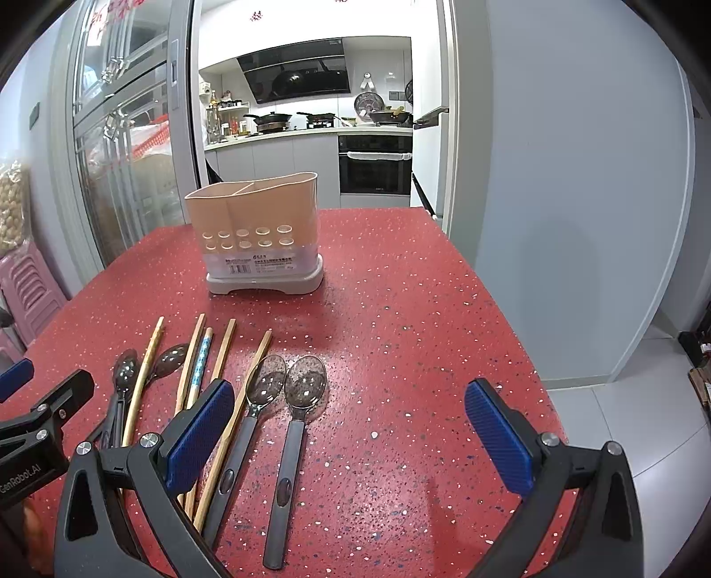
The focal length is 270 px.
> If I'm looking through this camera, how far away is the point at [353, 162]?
1786 mm
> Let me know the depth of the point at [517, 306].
588 mm
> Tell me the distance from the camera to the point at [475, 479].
138 mm
